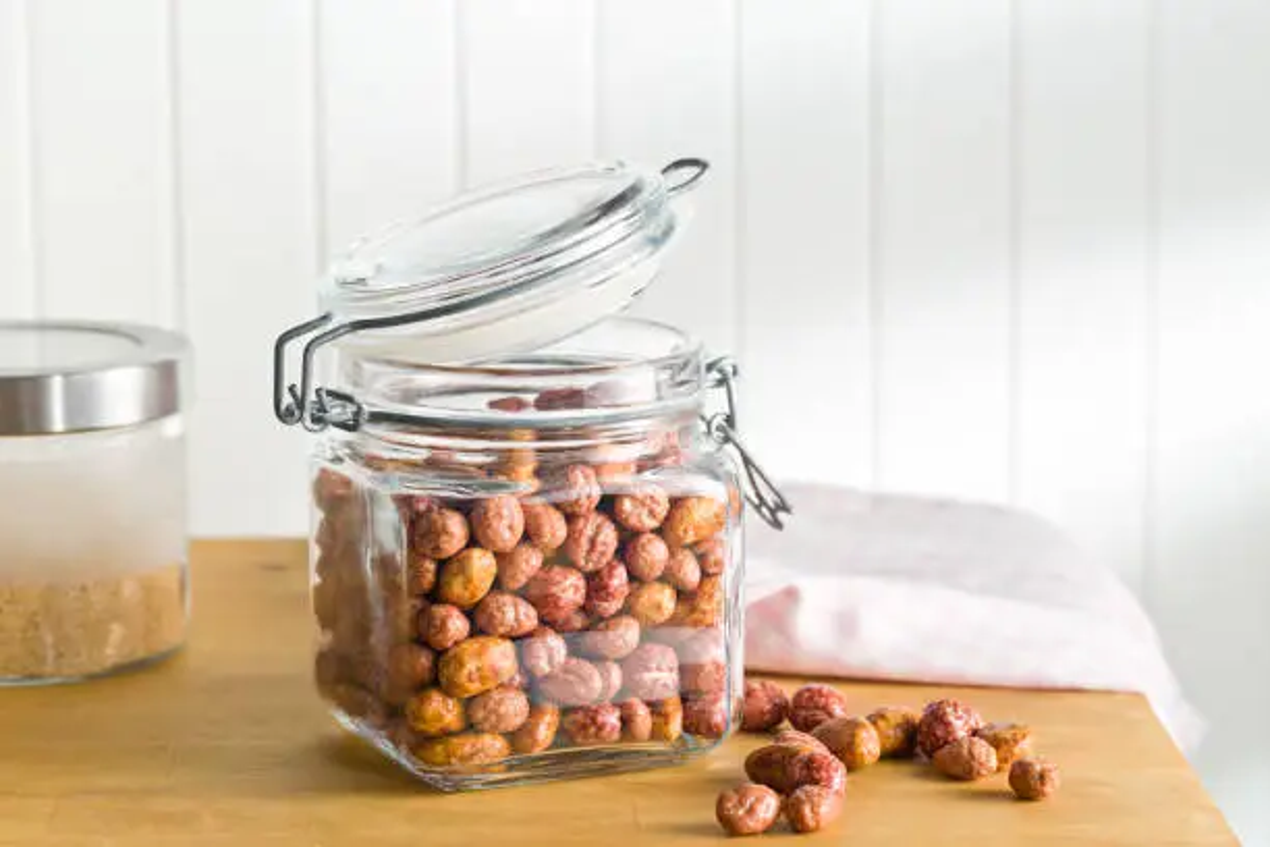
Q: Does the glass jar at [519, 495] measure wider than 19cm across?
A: No
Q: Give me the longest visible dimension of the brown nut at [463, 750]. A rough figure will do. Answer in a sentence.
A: The longest measurement of the brown nut at [463, 750] is around 2cm.
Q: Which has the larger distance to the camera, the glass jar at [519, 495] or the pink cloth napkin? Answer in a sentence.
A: In this photo, of the glass jar at [519, 495] and the pink cloth napkin, the more distant one is the pink cloth napkin.
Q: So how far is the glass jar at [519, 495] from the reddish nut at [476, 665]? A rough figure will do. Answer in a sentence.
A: Between the glass jar at [519, 495] and the reddish nut at [476, 665], the distance is 4cm.
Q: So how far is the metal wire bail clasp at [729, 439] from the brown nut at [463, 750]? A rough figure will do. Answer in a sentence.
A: The segment joining the metal wire bail clasp at [729, 439] and the brown nut at [463, 750] has a length of 11cm.
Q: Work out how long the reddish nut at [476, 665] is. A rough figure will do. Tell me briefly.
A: End to end, the reddish nut at [476, 665] spans about 2cm.
